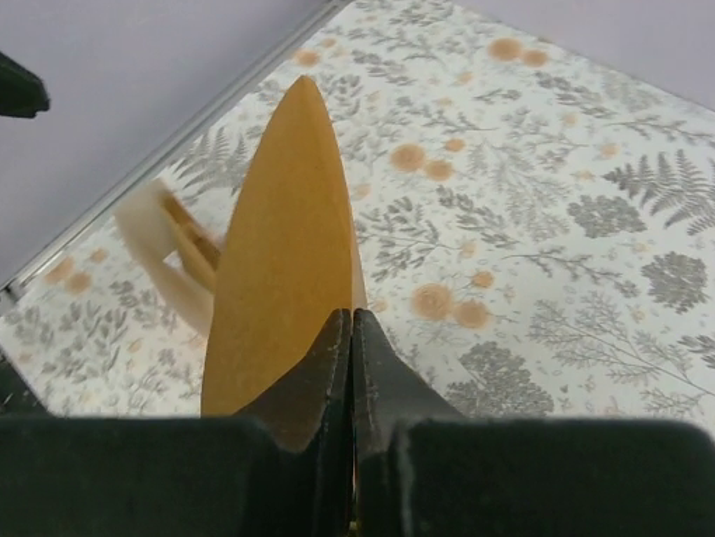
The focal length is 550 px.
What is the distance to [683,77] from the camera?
0.59 m

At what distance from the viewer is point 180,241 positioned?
546 millimetres

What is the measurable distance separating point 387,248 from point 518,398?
0.652ft

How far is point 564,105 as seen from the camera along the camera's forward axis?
0.63 meters

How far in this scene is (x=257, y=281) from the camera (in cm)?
16.5

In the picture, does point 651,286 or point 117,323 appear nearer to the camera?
point 651,286

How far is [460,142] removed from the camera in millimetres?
630

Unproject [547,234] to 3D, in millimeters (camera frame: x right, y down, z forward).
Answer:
(194, -34, 559)

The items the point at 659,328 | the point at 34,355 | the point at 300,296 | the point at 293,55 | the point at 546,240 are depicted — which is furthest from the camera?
the point at 293,55

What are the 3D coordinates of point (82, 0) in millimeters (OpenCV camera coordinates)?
(-300, -291, 583)

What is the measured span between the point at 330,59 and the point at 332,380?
70.0 centimetres

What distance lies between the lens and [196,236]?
0.50 m

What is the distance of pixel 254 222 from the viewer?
0.17 m

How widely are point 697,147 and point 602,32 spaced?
169mm

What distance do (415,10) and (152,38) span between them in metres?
0.35

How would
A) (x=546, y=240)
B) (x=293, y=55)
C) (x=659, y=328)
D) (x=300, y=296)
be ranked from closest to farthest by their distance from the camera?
(x=300, y=296), (x=659, y=328), (x=546, y=240), (x=293, y=55)

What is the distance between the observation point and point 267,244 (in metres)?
0.17

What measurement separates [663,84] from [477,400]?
0.42 m

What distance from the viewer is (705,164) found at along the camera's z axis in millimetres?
565

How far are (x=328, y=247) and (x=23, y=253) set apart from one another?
0.70 metres

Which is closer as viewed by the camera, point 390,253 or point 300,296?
point 300,296

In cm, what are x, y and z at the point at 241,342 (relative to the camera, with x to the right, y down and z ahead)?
(-3.4, 2.2, 16.3)

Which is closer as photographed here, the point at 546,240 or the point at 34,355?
the point at 546,240
